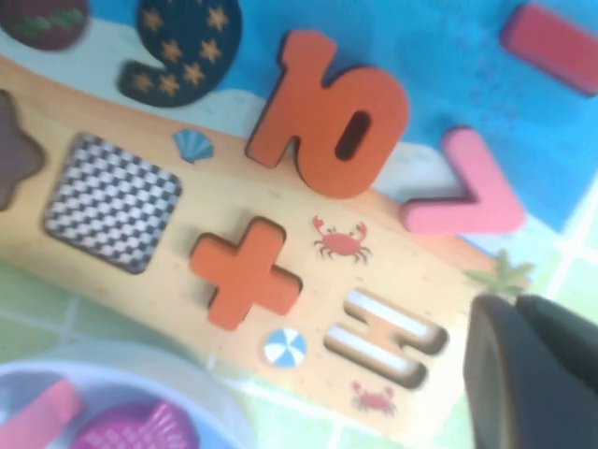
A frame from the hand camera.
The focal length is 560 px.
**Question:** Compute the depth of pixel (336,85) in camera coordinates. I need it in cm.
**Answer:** 16.8

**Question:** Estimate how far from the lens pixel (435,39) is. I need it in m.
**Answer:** 0.168

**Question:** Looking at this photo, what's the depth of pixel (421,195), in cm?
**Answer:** 17.9

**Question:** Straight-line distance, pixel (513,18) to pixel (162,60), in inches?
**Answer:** 4.1

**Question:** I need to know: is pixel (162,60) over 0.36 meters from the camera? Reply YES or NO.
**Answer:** NO.

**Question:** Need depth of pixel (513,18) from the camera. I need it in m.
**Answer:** 0.165

